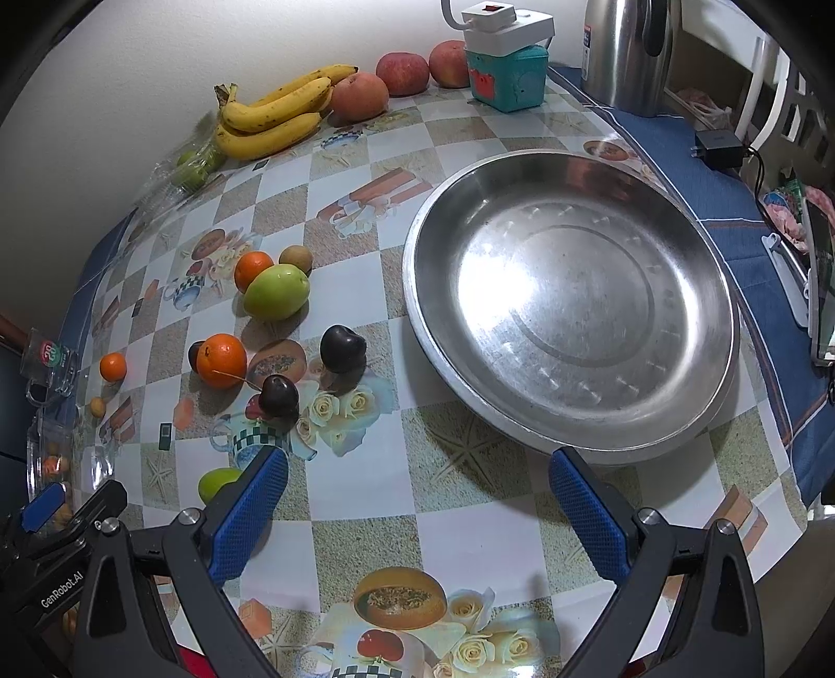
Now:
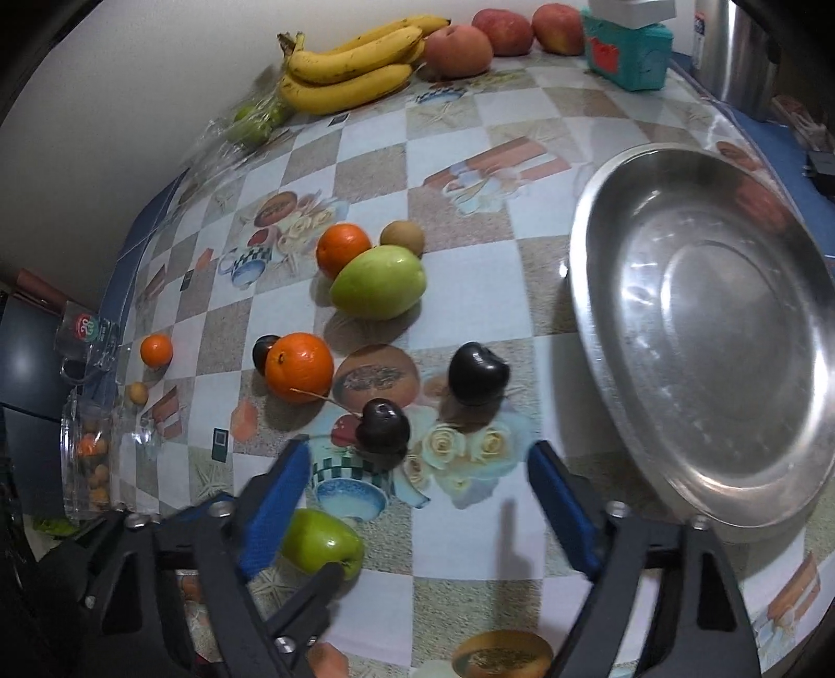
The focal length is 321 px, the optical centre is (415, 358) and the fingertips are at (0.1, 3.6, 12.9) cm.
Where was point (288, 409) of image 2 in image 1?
[215, 397]
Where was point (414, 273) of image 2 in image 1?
[299, 282]
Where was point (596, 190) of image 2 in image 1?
[431, 204]
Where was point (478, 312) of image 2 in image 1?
[349, 307]
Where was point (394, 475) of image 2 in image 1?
[290, 436]
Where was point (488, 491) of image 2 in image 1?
[359, 440]
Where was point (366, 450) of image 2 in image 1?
[269, 418]
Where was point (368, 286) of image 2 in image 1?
[266, 293]
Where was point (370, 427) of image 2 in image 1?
[267, 395]
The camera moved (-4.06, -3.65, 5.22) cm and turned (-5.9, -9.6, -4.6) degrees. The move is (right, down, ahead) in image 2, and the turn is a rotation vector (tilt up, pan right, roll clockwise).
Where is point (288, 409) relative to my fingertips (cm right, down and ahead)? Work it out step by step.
Match in image 1: (215, 397)
Lens distortion: significant, but it mostly cancels in the depth
Corrected for the turn = (215, 397) rotated by (5.9, 9.6, 4.6) degrees = (283, 349)
Disparity in y = 349 - 409 = -60 px
Pixels from centre = 349 - 358 = -9 px
Depth = (focal length * move down - pixels from centre * move ahead) / disparity = (321 * (-3.65) - (-9) * 5.22) / (-60) = (-1171.65 - (-46.98)) / (-60) = -1124.67 / (-60) = 18.7 cm
Right of the camera ~ -7.9 cm
Down from the camera ~ 3.2 cm
Offset = (right, down, depth) - fingertips = (-7.9, 3.2, 18.7) - (0.1, 3.6, 12.9) = (-8.0, -0.4, 5.8) cm
Would closing now pinch that exact spot? no
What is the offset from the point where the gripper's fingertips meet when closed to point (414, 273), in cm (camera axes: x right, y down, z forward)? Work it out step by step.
Match in image 1: (299, 282)
Lens distortion: too large to triangulate
Depth by eye ~ 15.9 cm
Right of the camera = (x - centre x) * depth / focal length = (414 - 415) * 15.9 / 321 = 0.0 cm
Down from the camera = (y - centre y) * depth / focal length = (273 - 358) * 15.9 / 321 = -4.2 cm
Offset = (right, down, depth) - fingertips = (0.0, -4.2, 15.9) - (0.1, 3.6, 12.9) = (-0.1, -7.8, 3.0) cm
Would closing now pinch that exact spot? no
